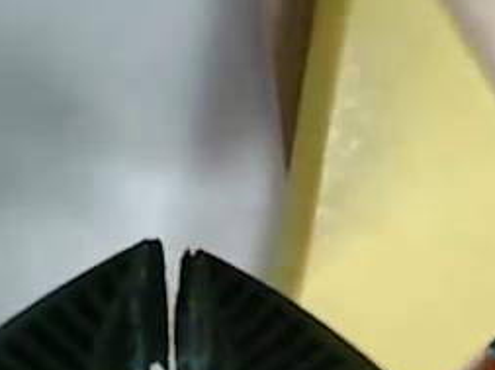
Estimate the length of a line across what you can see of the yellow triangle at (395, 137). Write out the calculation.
Physical span ≈ 3.6 cm
Edge pixels: (282, 207), (492, 78)
Span in pixels = √((492 - 282)² + (207 - 78)²) = 246 px
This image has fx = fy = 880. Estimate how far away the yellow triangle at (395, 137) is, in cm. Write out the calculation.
Distance from the camera = focal length · physical span / span in pixels = 880 · 3.6 / 246 = 12.9 cm
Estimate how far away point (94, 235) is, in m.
0.135
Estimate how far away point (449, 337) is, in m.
0.138
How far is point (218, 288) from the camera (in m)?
0.117
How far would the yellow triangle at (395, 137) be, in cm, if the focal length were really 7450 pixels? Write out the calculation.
Distance from the camera = focal length · physical span / span in pixels = 7450 · 3.6 / 246 = 109.0 cm
